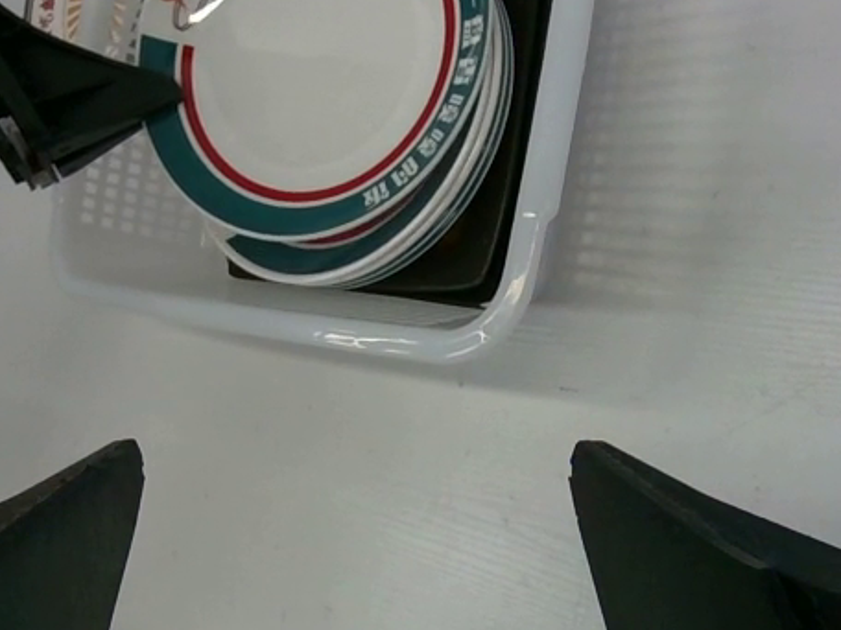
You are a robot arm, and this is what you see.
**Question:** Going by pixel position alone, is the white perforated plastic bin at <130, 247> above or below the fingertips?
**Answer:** Above.

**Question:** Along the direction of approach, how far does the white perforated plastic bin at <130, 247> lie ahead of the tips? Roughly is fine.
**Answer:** 12 inches.

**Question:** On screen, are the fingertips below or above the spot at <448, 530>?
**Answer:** Above.

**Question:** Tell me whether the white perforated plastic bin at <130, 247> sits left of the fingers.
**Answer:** Yes.

